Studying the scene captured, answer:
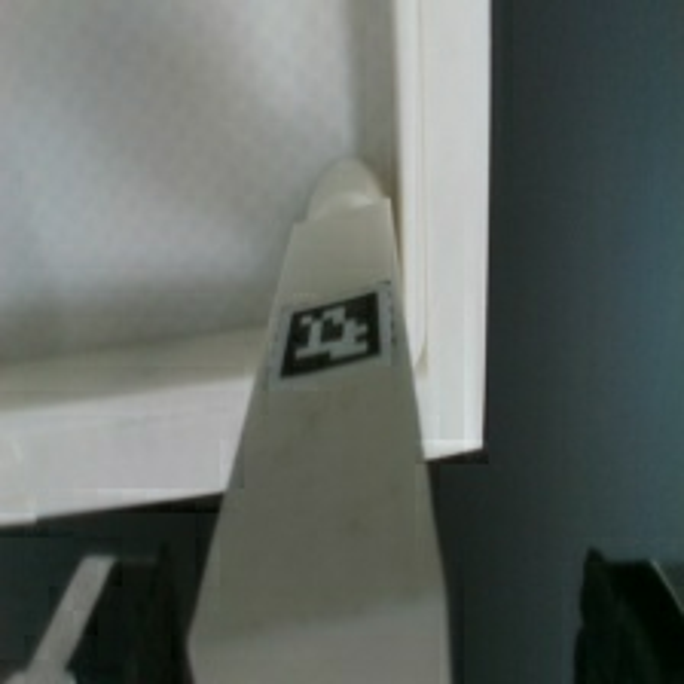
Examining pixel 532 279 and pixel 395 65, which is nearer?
pixel 395 65

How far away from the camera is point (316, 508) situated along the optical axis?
68mm

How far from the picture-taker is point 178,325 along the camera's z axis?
0.20 meters

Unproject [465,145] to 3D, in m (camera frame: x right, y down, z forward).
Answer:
(0.038, -0.035, 0.155)

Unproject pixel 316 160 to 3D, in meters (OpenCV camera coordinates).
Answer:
(-0.012, -0.038, 0.183)

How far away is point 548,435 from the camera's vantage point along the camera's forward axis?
215 millimetres

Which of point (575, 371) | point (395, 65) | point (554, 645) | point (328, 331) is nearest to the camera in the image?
point (328, 331)

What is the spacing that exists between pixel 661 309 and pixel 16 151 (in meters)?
0.26

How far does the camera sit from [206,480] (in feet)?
0.60

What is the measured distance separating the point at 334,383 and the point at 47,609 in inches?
8.53

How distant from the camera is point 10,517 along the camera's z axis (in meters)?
0.18

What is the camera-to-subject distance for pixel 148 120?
17.9 centimetres

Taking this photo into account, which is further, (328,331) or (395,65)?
(395,65)

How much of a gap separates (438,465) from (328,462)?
0.497 feet

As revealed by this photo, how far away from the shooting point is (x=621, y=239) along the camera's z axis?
19.4 cm

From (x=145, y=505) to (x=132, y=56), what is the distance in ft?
0.36

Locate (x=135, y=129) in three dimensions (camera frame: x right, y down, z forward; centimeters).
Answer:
(-7.8, -4.3, 18.0)

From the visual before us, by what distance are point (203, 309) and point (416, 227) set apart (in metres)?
0.09

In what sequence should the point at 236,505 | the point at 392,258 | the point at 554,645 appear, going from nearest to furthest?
1. the point at 236,505
2. the point at 392,258
3. the point at 554,645

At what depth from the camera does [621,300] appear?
7.88 inches

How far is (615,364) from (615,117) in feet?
0.20

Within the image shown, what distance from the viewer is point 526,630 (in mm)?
242

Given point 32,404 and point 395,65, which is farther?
point 32,404
